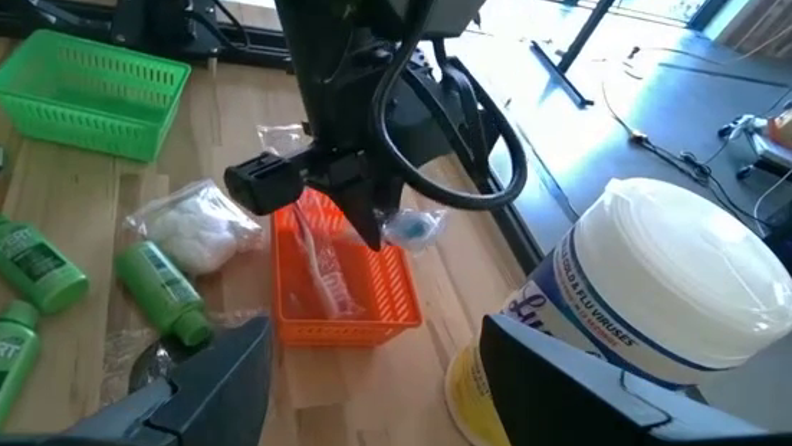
fingertip plane to the orange tray at (378, 278) (mm): 289
